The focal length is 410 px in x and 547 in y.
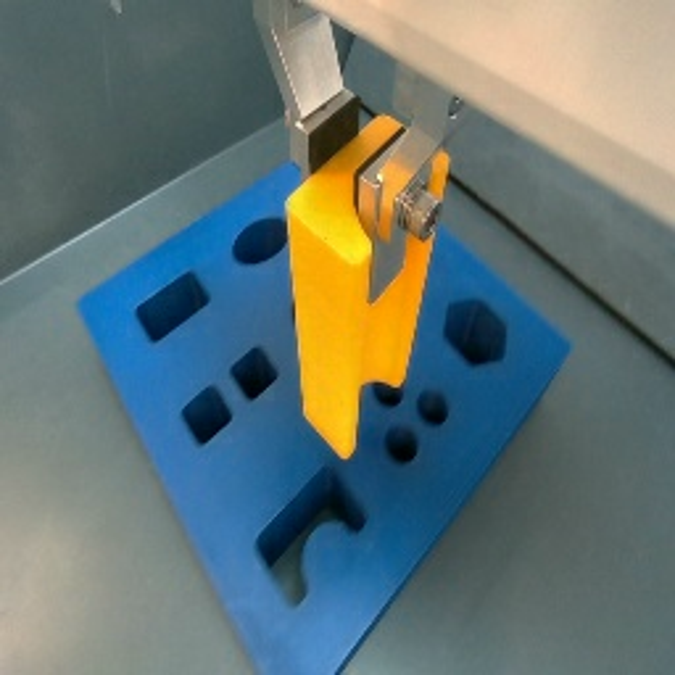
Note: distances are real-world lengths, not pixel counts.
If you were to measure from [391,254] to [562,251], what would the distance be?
287 millimetres

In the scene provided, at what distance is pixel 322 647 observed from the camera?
179 mm

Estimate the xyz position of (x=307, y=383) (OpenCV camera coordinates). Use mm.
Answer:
(-10, 15, 177)

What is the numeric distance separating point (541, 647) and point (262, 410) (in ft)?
0.601

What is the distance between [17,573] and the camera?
9.28 inches

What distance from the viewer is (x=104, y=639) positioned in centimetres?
22.2

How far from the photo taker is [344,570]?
0.637 ft

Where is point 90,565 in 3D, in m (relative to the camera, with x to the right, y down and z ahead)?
(-0.140, 0.100, 0.239)

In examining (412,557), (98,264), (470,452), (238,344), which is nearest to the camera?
(412,557)

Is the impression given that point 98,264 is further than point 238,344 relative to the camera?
Yes

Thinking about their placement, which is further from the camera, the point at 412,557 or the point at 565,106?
the point at 412,557

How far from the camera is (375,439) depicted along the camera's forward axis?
0.740ft

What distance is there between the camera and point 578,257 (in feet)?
1.124

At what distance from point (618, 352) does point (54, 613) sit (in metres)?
0.403

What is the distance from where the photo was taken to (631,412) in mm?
293

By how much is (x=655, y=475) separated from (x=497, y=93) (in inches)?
11.57

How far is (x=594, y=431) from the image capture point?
0.286 meters

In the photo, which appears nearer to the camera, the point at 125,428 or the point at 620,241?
the point at 125,428

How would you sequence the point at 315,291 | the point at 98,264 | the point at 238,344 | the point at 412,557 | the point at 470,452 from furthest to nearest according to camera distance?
1. the point at 98,264
2. the point at 238,344
3. the point at 470,452
4. the point at 412,557
5. the point at 315,291

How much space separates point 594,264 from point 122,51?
41.2cm

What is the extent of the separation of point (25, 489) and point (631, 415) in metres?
0.413

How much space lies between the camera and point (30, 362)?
0.302 m

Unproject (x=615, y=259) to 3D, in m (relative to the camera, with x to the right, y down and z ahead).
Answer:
(0.228, -0.047, 0.326)
